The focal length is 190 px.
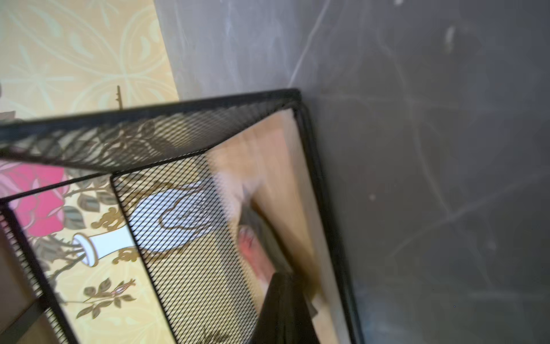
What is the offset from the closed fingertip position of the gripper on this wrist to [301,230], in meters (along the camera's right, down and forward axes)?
(0.011, -0.022, 0.009)

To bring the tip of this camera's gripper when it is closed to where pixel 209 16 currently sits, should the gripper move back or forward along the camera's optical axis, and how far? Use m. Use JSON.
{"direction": "forward", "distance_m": 0.045}

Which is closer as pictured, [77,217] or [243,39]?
[243,39]

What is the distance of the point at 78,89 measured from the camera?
0.898ft

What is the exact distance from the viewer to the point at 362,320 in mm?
97

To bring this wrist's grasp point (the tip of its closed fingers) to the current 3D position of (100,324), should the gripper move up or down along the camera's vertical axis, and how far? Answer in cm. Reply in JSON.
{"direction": "down", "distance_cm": 22.2}

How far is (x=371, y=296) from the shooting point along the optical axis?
0.088 metres

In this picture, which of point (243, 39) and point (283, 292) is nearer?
point (283, 292)

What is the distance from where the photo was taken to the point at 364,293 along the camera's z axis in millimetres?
91

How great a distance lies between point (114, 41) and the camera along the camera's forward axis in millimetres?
281

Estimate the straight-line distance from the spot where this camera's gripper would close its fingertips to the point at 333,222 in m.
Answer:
0.038

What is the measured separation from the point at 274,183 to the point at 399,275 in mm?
70

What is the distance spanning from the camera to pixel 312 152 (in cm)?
8.8

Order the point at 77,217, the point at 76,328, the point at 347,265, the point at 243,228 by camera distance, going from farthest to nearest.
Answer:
the point at 76,328 > the point at 77,217 > the point at 243,228 > the point at 347,265

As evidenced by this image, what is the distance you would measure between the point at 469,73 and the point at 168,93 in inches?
15.42

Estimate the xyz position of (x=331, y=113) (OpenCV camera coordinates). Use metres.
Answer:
(0.020, -0.022, 0.078)

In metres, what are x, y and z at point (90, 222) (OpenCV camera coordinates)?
(-0.318, 0.077, 0.323)

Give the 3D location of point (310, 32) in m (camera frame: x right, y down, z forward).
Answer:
(0.012, -0.051, 0.075)

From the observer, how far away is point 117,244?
1.163ft

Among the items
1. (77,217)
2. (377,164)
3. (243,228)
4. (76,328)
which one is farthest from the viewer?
(76,328)

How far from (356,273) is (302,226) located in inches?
1.26

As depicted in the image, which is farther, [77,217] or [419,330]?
[77,217]

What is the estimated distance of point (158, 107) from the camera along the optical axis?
2.39 inches

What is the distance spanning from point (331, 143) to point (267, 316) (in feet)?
0.215

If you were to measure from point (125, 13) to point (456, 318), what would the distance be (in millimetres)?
439

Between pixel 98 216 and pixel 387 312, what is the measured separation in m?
0.430

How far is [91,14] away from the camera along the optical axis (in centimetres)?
26.1
